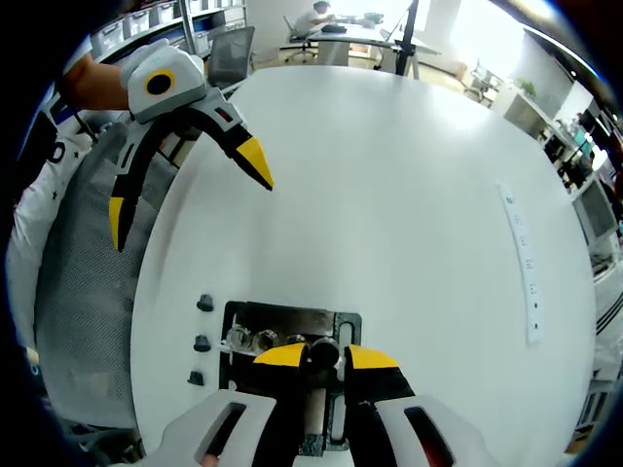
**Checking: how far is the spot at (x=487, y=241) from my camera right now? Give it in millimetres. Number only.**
230

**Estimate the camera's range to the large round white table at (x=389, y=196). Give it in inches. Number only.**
9.9

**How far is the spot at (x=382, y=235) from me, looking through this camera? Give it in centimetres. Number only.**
23.0

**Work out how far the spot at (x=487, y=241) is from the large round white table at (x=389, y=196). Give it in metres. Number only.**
0.166

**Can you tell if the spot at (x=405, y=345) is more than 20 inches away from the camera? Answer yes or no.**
no

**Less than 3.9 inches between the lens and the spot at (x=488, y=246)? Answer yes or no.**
no

